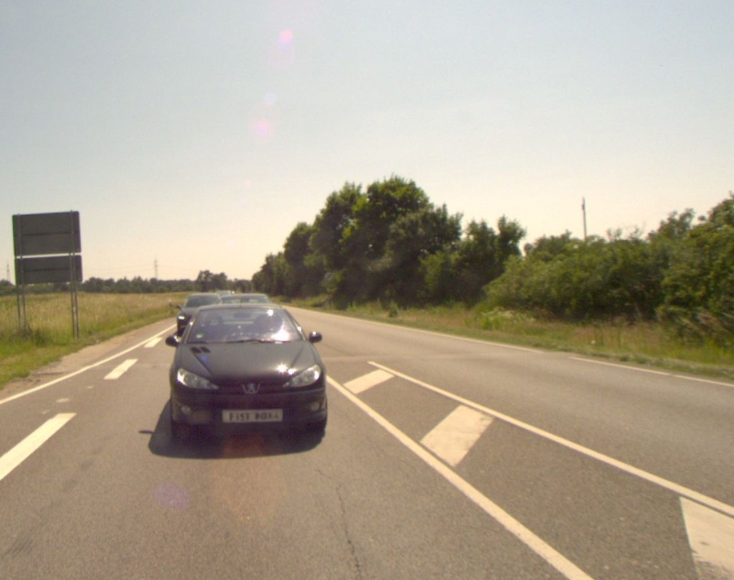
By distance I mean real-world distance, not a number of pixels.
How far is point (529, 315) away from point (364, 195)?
37.6 m

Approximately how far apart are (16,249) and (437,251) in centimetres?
2491

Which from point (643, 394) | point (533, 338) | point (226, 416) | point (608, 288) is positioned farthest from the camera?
point (608, 288)

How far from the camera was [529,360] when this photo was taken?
1389 centimetres

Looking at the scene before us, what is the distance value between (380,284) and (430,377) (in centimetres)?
3504

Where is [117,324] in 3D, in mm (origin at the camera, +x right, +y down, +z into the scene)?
(-12816, 1742, 28695)

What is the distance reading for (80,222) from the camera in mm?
18456

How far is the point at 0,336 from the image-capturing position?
15.8 m

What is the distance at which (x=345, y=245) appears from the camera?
164ft

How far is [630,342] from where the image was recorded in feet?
52.6

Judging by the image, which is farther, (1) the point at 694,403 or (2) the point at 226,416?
(1) the point at 694,403

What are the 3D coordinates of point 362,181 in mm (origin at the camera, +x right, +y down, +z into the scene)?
(-1104, -10076, 57578)

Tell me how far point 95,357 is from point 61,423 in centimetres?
791

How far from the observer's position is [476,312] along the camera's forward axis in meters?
28.6

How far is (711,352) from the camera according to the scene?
14.0 m

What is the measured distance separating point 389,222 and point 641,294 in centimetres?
2778

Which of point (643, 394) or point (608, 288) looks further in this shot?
point (608, 288)

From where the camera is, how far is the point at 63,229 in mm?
18371

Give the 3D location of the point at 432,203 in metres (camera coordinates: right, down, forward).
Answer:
(4.32, -6.75, 49.48)

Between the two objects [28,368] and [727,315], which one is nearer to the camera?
[28,368]

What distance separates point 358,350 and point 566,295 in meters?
9.93

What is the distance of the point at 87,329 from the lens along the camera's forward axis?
22629 millimetres

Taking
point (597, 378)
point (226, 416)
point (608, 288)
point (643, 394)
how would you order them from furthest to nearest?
point (608, 288)
point (597, 378)
point (643, 394)
point (226, 416)
